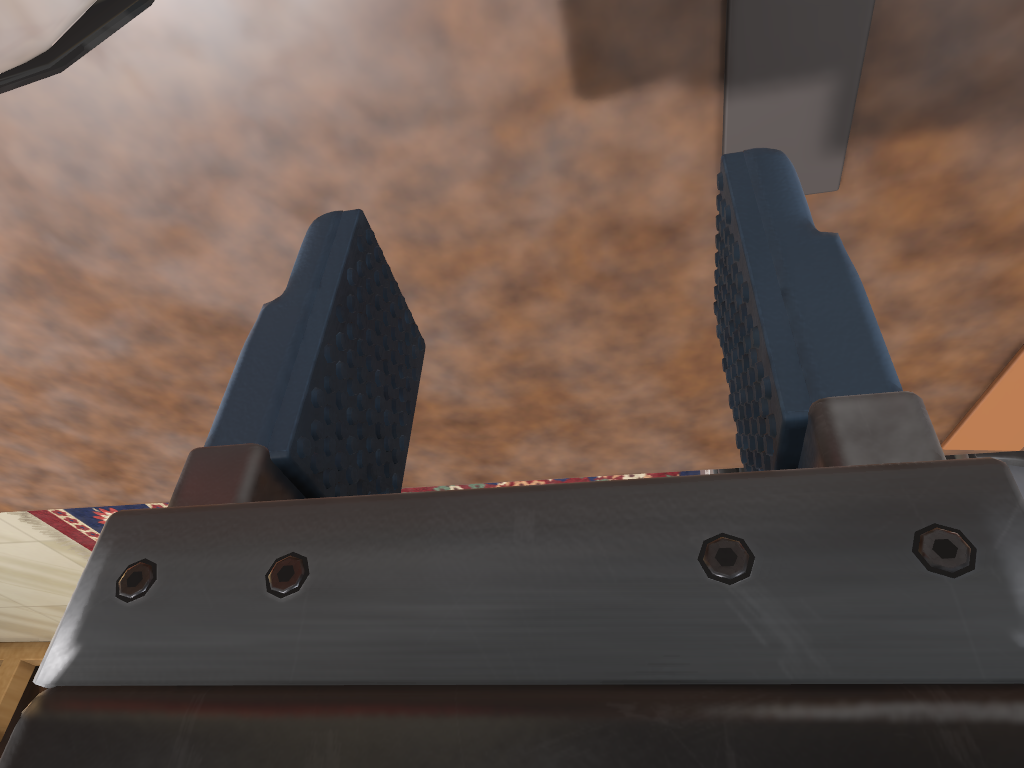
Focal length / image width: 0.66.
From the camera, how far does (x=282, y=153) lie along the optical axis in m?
0.21

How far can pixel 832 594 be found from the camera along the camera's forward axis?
2.26 inches

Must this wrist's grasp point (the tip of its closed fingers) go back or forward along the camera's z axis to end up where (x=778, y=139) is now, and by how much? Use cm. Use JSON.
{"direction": "forward", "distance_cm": 6.1}

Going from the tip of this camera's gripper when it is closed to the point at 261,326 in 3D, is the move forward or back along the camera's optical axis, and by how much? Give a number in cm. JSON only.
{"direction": "back", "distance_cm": 2.4}

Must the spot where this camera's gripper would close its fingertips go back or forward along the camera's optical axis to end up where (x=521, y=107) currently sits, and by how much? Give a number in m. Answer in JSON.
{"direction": "forward", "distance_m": 0.061}

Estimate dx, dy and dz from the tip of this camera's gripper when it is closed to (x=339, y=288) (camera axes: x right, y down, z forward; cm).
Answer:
(-3.5, 0.8, -2.0)

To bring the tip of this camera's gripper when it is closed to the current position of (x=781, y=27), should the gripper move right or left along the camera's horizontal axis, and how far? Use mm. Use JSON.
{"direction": "right", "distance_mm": 59}

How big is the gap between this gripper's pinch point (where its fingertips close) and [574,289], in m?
0.12

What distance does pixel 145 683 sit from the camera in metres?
0.07

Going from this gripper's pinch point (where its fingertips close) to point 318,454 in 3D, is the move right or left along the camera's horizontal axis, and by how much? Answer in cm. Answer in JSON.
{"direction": "left", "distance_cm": 3.5}

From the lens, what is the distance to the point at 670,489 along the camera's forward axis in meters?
0.07

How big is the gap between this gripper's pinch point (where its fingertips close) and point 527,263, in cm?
10.8

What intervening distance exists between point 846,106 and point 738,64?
33 mm

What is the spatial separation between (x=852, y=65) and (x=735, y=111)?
29mm

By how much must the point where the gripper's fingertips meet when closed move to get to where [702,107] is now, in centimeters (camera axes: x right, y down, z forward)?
(4.5, -5.3, 5.8)

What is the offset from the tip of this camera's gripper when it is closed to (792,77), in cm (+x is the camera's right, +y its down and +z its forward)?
(6.5, -5.7, 4.7)

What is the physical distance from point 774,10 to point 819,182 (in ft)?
0.18

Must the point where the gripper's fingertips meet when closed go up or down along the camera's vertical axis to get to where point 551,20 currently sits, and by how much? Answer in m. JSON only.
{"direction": "up", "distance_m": 0.069}

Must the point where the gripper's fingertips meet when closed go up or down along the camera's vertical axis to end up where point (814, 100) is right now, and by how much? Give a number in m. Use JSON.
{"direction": "up", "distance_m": 0.053}

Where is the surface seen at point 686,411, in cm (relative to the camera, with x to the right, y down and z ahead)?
(7.7, 1.2, 29.9)
